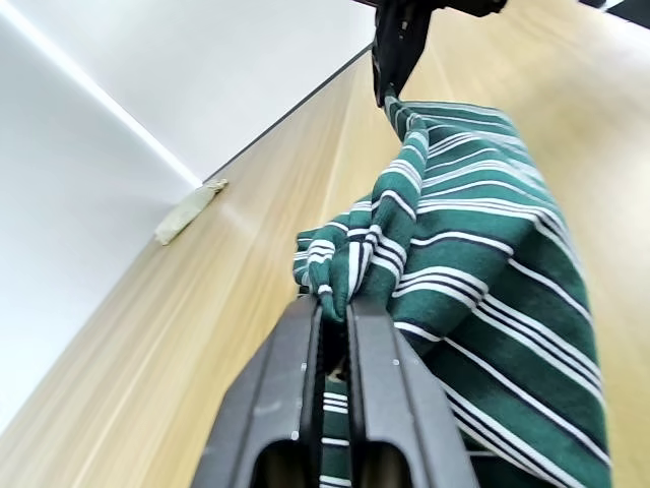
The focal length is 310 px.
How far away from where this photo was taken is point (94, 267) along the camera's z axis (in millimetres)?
755

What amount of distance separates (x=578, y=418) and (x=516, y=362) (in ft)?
0.055

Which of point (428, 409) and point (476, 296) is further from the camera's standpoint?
point (476, 296)

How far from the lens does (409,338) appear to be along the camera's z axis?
80 millimetres

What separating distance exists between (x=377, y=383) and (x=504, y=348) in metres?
0.048

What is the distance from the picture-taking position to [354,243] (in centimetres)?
9.2

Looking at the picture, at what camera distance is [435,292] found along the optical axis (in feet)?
0.274

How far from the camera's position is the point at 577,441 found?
0.231ft

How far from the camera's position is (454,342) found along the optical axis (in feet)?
0.295

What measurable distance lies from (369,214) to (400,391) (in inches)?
2.36

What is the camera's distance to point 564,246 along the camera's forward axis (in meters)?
0.087

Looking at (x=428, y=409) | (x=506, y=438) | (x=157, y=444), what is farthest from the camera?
(x=157, y=444)

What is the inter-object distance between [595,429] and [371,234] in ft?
0.237

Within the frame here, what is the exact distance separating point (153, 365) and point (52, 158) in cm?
71.1

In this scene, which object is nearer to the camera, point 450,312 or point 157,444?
point 450,312

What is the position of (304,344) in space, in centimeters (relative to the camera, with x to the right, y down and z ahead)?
(-0.6, 1.6, 6.6)

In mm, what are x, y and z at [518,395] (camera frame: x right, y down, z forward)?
(47, 32, 78)

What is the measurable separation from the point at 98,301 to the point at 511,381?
2.948 ft

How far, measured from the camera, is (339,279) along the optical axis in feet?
0.281

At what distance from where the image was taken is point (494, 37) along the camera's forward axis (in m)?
0.383

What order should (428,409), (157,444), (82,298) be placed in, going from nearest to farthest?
(428,409)
(157,444)
(82,298)

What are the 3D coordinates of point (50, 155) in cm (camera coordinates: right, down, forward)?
(-68.0, -27.9, 74.2)

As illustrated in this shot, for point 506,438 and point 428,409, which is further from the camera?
point 506,438
